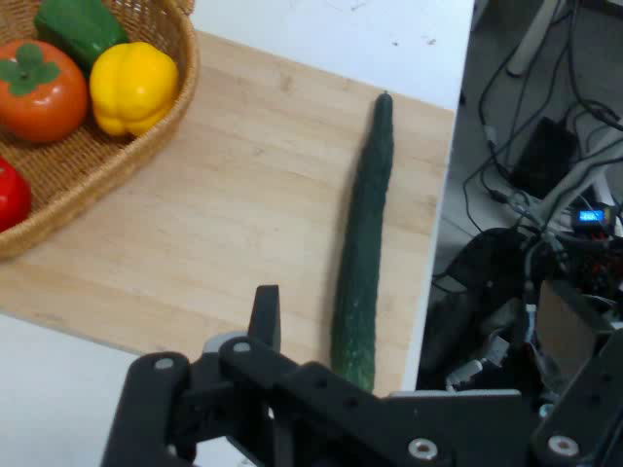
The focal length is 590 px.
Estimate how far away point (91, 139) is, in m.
0.568
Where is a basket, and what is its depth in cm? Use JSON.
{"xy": [117, 165], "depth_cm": 47.7}
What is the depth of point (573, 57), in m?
1.733
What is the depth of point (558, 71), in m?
1.701
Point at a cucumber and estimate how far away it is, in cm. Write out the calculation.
Position in the image: (362, 253)
Opposite edges: (343, 239), (380, 242)
Size in pixels = √((380 − 343)² + (242 − 239)²) = 37 px
Physical size ≈ 3.4 cm
Depth = focal length × physical size / size in pixels = 590 × 3.4 / 37 = 54.2 cm
